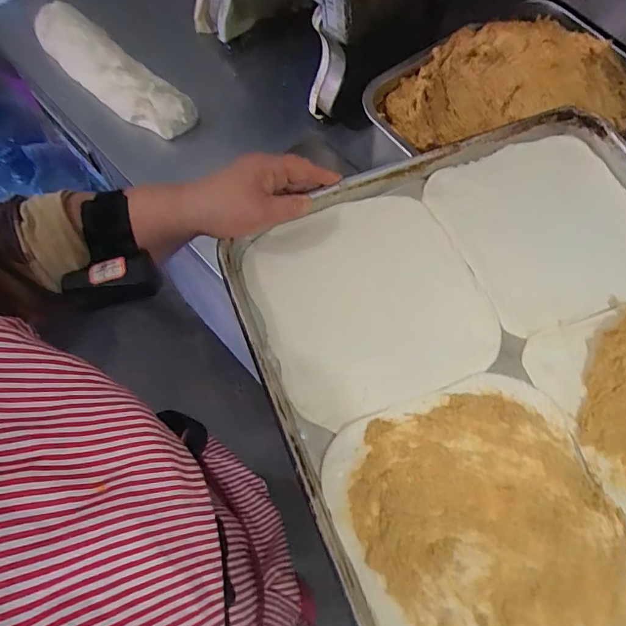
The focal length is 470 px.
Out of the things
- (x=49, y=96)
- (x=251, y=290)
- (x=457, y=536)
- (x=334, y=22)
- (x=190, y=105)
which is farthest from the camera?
(x=49, y=96)

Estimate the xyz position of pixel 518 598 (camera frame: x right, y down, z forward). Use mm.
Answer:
(143, 199, 329)

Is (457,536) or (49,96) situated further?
(49,96)

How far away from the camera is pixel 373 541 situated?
0.341m

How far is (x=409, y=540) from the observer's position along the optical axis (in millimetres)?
341

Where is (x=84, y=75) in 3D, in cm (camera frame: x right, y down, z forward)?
(-34.8, -36.2, 72.2)

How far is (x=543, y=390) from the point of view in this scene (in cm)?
38.5

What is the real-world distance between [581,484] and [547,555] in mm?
58

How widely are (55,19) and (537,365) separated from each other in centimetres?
84.9

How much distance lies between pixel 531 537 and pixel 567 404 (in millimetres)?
106

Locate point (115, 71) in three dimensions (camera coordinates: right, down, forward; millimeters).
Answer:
(-285, -350, 684)

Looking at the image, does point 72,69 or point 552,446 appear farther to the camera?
point 72,69

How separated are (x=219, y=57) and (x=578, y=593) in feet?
2.835

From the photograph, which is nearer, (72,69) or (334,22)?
(334,22)

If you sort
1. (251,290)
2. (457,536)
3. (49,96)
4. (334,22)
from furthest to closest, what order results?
(49,96) → (334,22) → (251,290) → (457,536)

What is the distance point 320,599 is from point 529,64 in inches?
46.89

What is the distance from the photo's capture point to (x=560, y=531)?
1.129 feet

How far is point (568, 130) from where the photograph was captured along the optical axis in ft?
1.575

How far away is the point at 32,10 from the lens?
75.4 centimetres

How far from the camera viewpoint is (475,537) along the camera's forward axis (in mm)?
343

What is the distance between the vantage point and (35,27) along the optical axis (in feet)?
2.479

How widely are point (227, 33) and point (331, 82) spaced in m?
0.238

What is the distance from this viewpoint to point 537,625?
12.71 inches
